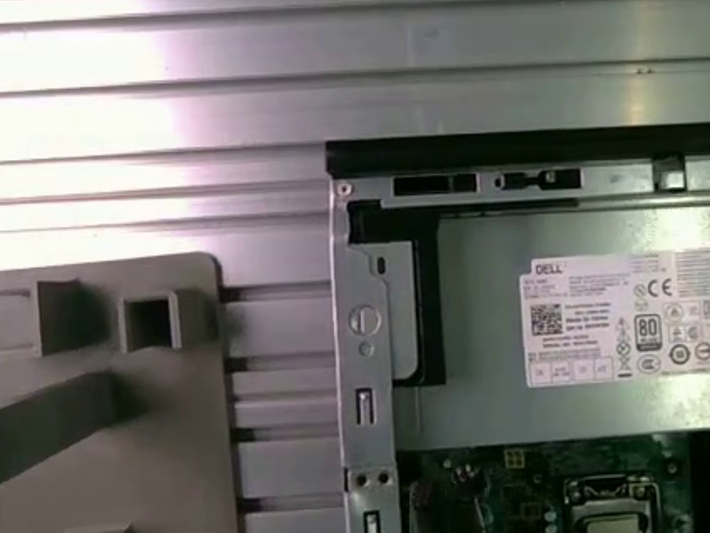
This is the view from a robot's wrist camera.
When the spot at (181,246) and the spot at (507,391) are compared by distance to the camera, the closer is the spot at (507,391).
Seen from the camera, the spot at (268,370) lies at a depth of 15 inches.
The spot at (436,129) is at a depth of 15 inches.
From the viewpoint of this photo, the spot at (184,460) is 15 inches away.
